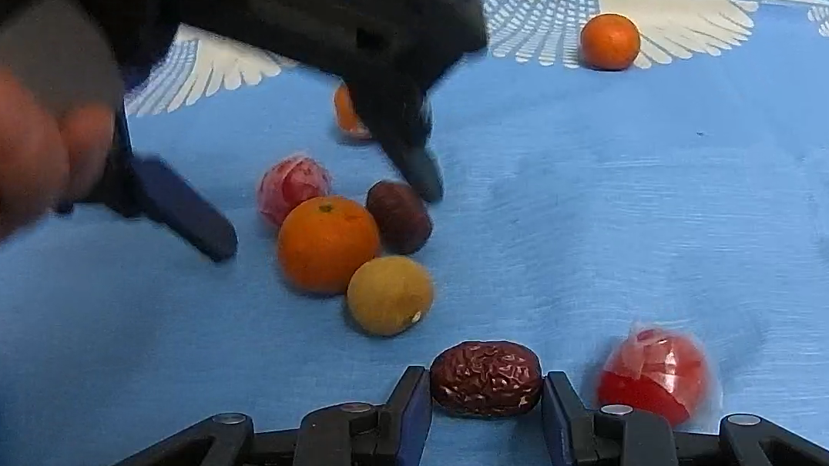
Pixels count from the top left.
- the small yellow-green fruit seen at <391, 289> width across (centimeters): 2.8
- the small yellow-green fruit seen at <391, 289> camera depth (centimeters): 18.1
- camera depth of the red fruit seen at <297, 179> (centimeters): 22.1
